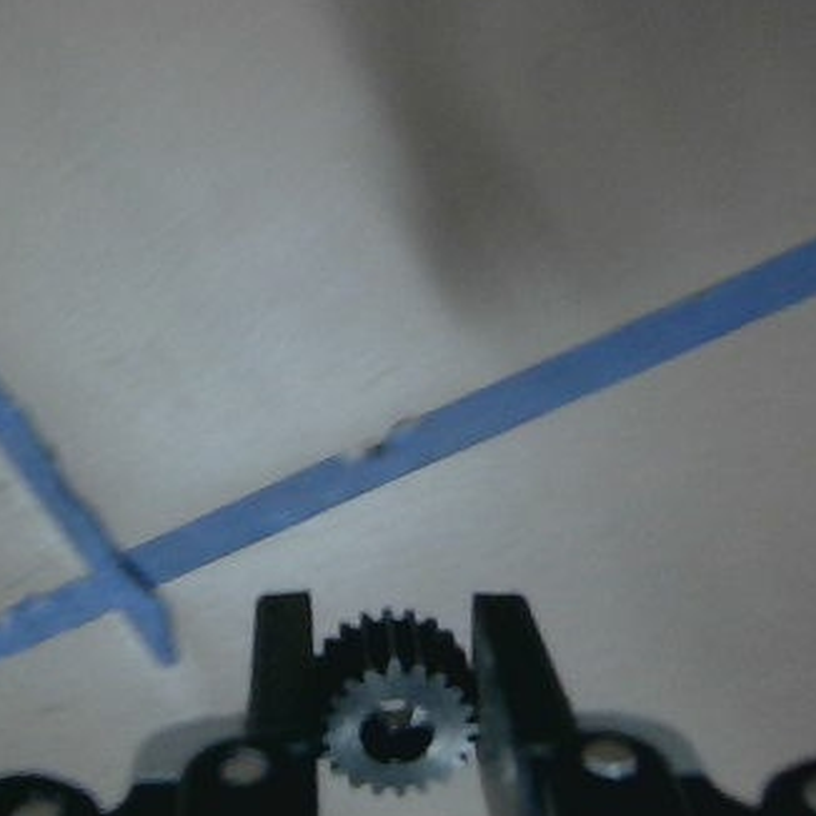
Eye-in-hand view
Any idea how wide the gear is?
a. 1.2 inches b. 0.7 inches
b
